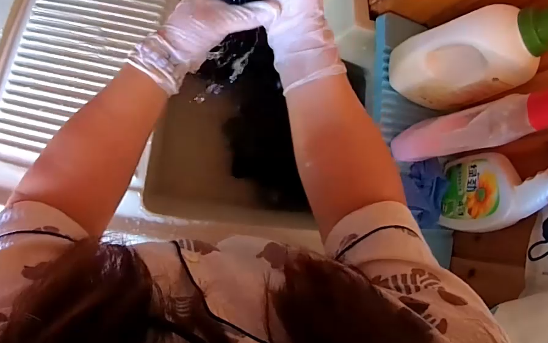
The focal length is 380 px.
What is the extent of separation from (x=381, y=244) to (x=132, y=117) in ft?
0.802

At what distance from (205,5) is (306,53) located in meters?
0.110

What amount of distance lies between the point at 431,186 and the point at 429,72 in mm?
177

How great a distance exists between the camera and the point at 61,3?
44.1cm

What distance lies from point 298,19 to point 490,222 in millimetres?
386

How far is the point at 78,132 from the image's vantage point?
0.983 ft

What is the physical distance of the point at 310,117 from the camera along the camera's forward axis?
36.4 cm

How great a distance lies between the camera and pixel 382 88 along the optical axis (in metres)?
0.551

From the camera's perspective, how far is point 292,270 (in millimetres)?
287

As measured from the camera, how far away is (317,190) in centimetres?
37.4

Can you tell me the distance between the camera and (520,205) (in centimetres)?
42.1

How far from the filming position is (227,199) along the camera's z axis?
2.207ft

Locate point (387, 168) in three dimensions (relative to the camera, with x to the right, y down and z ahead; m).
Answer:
(0.108, 0.001, 0.345)

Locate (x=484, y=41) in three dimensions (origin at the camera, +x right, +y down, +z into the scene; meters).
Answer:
(0.255, -0.133, 0.374)

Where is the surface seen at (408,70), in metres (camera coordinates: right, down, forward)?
(0.194, -0.132, 0.494)

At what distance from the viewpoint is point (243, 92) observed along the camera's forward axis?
66.3 centimetres
